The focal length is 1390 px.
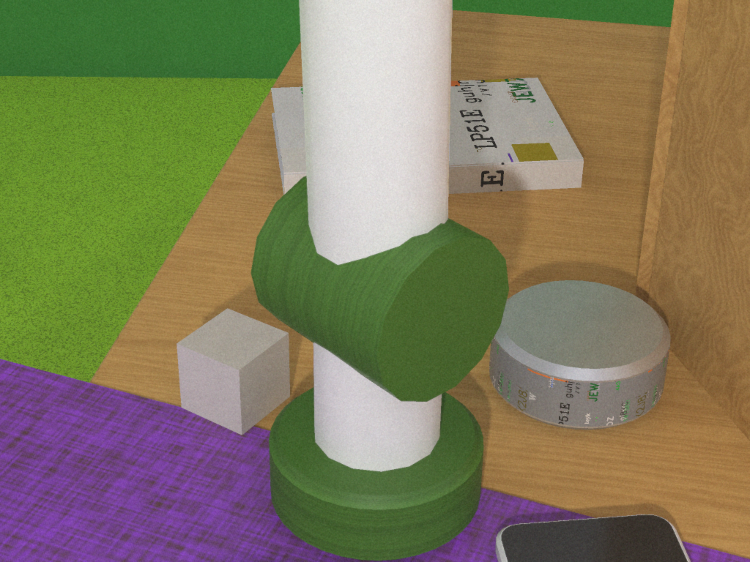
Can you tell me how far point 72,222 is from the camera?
2.452 metres

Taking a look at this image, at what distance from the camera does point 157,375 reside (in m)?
0.681

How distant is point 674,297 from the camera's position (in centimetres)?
69.4

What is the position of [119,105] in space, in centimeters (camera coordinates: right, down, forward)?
(-52.9, -36.4, 287.3)

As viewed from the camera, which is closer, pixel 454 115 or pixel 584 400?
pixel 584 400

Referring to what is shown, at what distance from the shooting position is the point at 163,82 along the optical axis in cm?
297.8

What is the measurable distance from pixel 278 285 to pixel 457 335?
72 millimetres

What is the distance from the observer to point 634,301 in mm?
680

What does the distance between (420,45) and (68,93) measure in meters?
2.560

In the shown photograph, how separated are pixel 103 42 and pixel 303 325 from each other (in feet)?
8.316

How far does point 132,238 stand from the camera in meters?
2.405

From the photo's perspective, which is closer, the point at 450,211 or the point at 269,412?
the point at 269,412

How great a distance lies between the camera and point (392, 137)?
484mm

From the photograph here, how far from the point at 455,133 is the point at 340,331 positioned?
38.1cm

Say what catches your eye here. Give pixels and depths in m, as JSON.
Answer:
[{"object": "block", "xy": [234, 370], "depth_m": 0.622}]

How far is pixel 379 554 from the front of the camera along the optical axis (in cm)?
56.2

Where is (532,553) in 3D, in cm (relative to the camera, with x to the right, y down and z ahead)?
(6.4, 11.1, 56.3)

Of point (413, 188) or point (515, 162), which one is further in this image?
point (515, 162)
